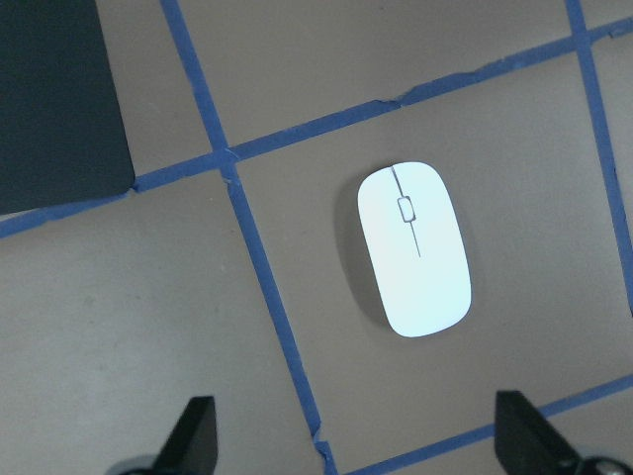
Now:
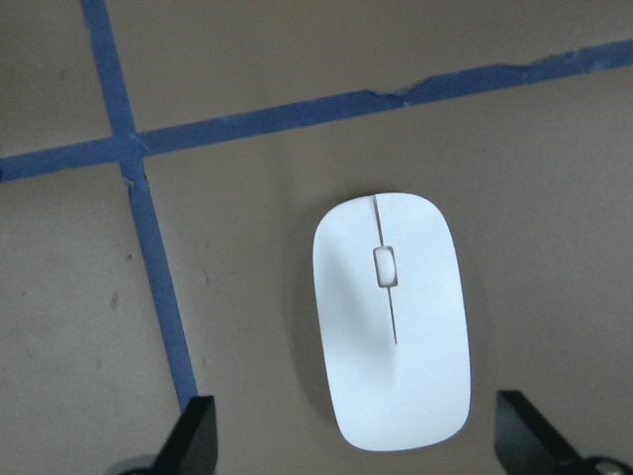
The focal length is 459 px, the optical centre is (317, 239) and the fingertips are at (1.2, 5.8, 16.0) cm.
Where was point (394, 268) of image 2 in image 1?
[412, 209]
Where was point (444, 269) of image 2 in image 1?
[443, 205]
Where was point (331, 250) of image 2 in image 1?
[370, 203]
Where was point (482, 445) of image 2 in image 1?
[482, 323]
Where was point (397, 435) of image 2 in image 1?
[427, 320]
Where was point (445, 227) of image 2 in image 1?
[439, 179]
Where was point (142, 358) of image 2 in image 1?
[245, 299]
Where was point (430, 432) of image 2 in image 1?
[449, 316]
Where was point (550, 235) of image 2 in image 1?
[504, 176]
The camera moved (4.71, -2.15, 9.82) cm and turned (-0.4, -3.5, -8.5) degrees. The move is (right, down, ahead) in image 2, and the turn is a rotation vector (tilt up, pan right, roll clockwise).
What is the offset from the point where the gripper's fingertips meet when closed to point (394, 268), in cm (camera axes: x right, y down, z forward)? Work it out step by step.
Same point in image 1: (412, 209)
Lens distortion: small
With the camera's turn undone = (412, 209) rotated by (0.4, 3.5, 8.5) degrees = (445, 222)
Parallax in x = 445 - 394 = 51 px
Pixels from centre = 445 - 317 = 128 px
Depth = (focal length * move right - pixels from centre * move ahead) / parallax = (459 * 4.71 - 128 * 9.82) / 51 = (2161.89 - 1256.96) / 51 = 904.93 / 51 = 17.7 cm
Right of the camera = (x - centre x) * depth / focal length = (394 - 317) * 17.7 / 459 = 3.0 cm
Down from the camera = (y - centre y) * depth / focal length = (268 - 239) * 17.7 / 459 = 1.1 cm
From the fingertips = (right, down, depth) - fingertips = (3.0, 1.1, 17.7) - (1.2, 5.8, 16.0) = (1.8, -4.7, 1.7) cm
Between the fingers? no
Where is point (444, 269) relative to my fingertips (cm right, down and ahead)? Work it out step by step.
Same point in image 1: (443, 205)
Lens distortion: small
With the camera's turn undone = (443, 205) rotated by (0.4, 3.5, 8.5) degrees = (478, 223)
Parallax in y = 223 - 269 = -46 px
Pixels from centre = 223 - 239 = -16 px
Depth = (focal length * move down - pixels from centre * move ahead) / parallax = (459 * (-2.15) - (-16) * 9.82) / (-46) = (-986.85 - (-157.12)) / (-46) = -829.73 / (-46) = 18.0 cm
Right of the camera = (x - centre x) * depth / focal length = (444 - 317) * 18.0 / 459 = 5.0 cm
Down from the camera = (y - centre y) * depth / focal length = (269 - 239) * 18.0 / 459 = 1.2 cm
From the fingertips = (right, down, depth) - fingertips = (5.0, 1.2, 18.0) - (1.2, 5.8, 16.0) = (3.8, -4.6, 2.0) cm
Between the fingers? no
